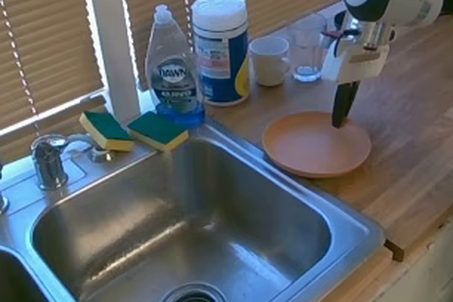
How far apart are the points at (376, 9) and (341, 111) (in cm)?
26.8
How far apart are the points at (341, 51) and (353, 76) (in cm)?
7.7
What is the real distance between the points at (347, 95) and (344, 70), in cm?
8.3
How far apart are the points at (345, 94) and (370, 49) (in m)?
0.096
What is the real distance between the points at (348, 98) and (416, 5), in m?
0.243
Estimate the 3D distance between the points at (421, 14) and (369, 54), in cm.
16.9
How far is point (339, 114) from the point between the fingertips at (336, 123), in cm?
2.5
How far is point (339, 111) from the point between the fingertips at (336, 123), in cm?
3.1
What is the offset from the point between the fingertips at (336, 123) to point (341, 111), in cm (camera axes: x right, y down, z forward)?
0.6, -2.4, -2.1
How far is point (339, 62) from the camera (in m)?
1.029
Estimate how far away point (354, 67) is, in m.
1.079
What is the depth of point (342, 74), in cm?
104.7
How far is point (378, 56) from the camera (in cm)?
116.3
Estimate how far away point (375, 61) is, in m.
1.151
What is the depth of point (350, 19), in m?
1.075
